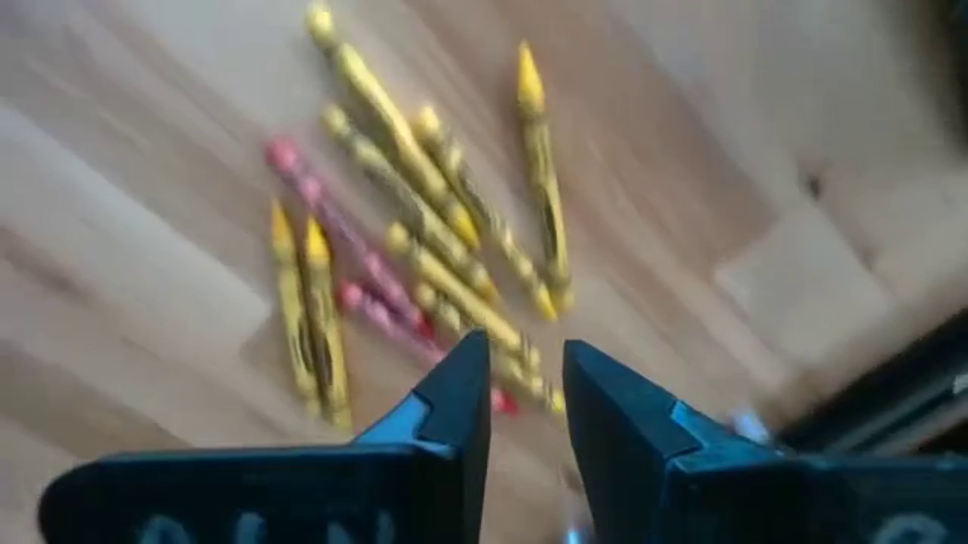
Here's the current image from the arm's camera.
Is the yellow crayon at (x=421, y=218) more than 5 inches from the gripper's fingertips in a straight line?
No
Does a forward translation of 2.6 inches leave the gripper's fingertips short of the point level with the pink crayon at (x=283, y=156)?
Yes
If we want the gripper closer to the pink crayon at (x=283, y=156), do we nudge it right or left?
Left
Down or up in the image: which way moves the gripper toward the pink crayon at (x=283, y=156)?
Up
